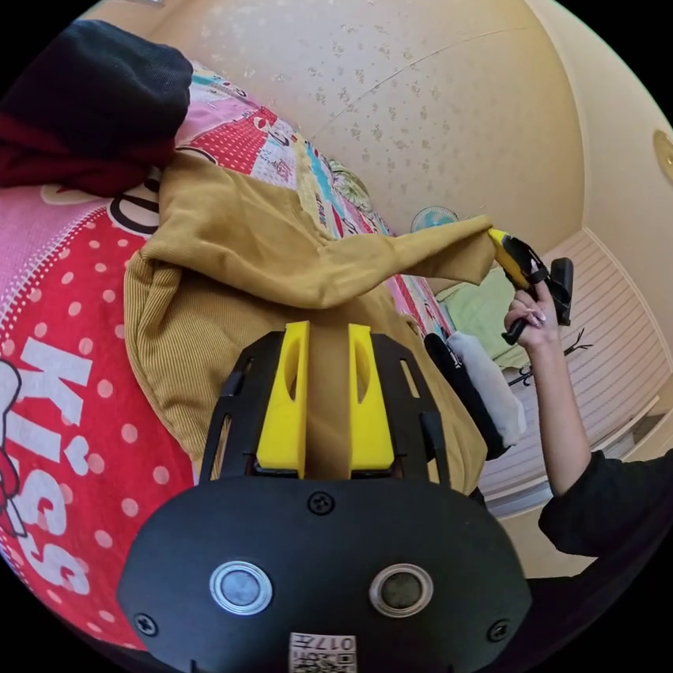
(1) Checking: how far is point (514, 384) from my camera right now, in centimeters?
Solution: 211.2 cm.
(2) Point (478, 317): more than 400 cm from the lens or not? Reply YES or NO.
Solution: NO.
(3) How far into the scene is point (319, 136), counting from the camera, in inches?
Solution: 43.6 in.
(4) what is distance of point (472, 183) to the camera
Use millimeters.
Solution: 1442 mm.
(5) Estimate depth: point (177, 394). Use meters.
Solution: 0.091 m.
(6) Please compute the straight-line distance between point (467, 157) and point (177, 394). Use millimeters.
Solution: 2190 mm.
